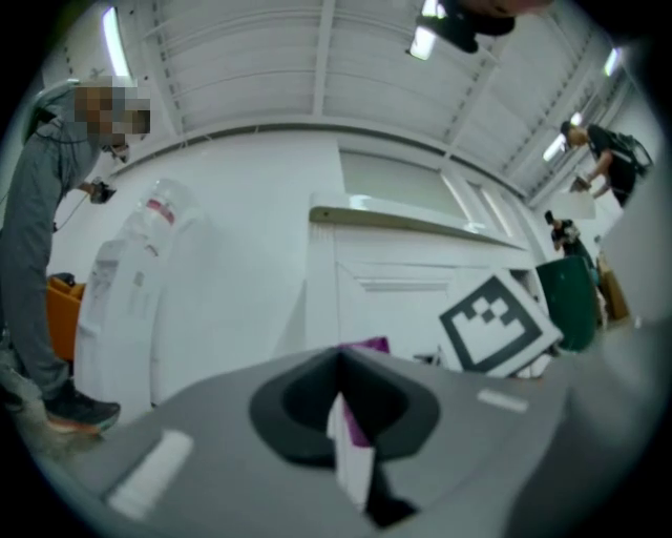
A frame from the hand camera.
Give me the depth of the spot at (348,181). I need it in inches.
54.8 inches.

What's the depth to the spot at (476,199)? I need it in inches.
58.4 inches.

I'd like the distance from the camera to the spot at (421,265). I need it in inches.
12.2 inches.

